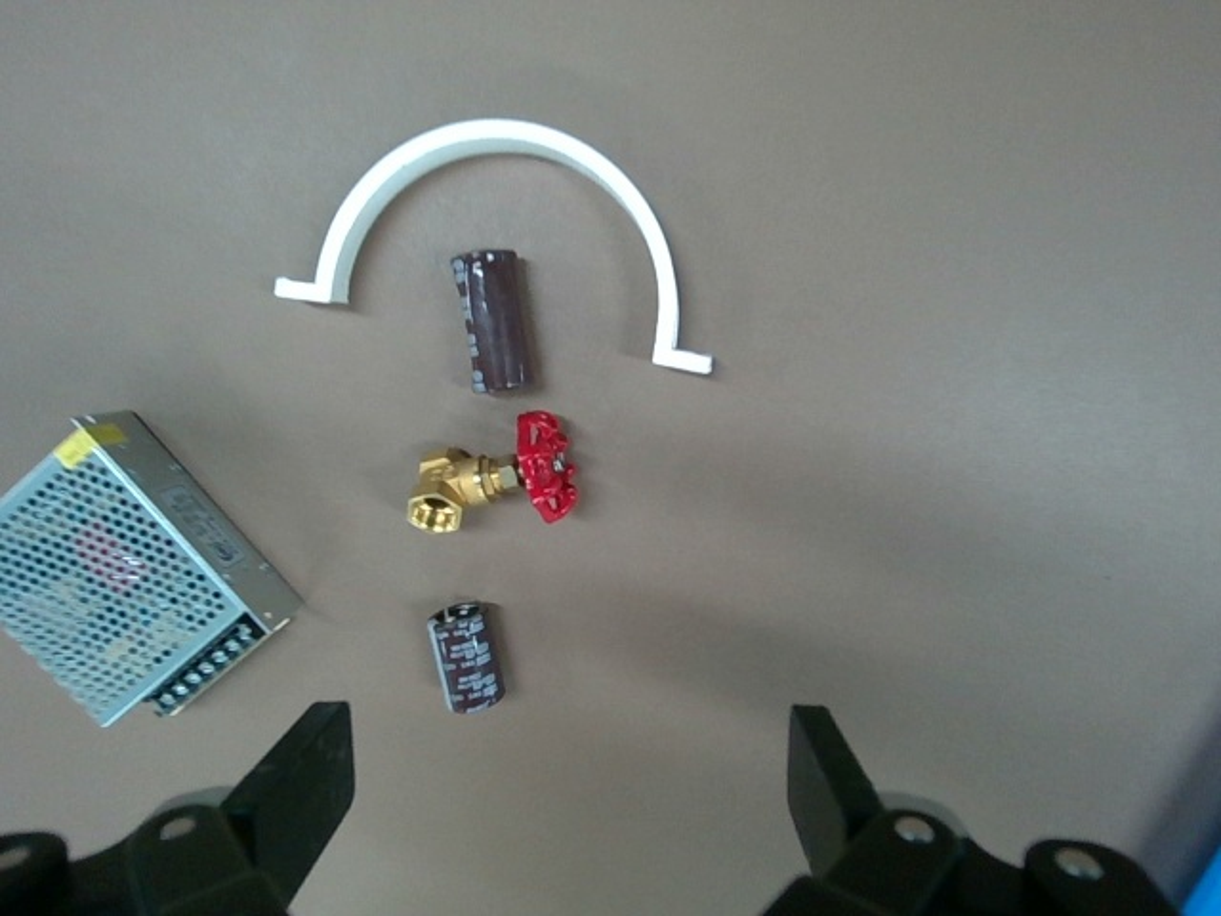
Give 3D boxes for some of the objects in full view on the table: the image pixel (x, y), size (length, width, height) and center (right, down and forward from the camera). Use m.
white plastic arch bracket: [420, 155]; [0.194, 0.092, 0.025]; [-0.044, -0.100, 0.336] m
brass valve: [451, 481]; [0.077, 0.048, 0.047]; [-0.056, 0.006, 0.343] m
cylindrical capacitor: [468, 666]; [0.048, 0.027, 0.028]; [-0.069, 0.097, 0.367] m

